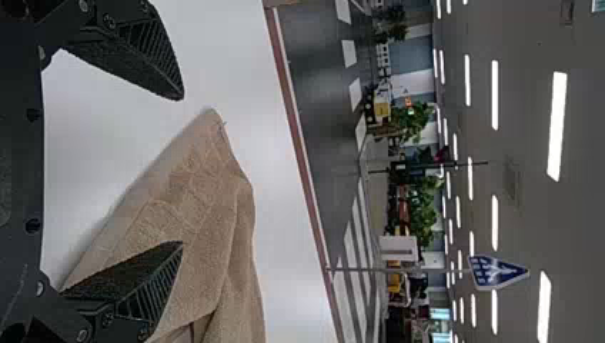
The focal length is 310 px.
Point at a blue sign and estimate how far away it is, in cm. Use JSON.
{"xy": [495, 273], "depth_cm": 292.5}
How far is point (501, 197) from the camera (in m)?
5.847
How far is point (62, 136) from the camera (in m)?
0.212
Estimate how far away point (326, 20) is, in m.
4.900
